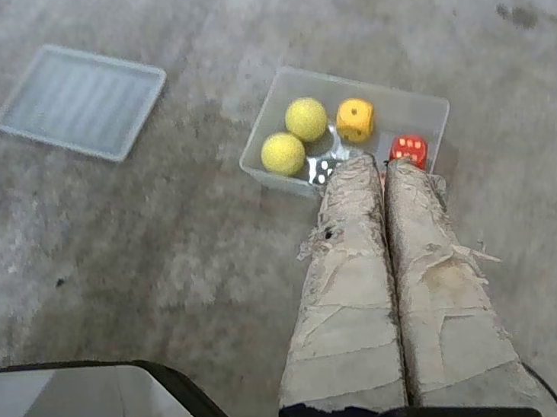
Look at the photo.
What does the fuzzy yellow-green tennis ball seen at (304, 113) measure across, in inches?
around 2.6 in
Find the depth of the fuzzy yellow-green tennis ball seen at (304, 113). Answer in inches.
around 28.7 in
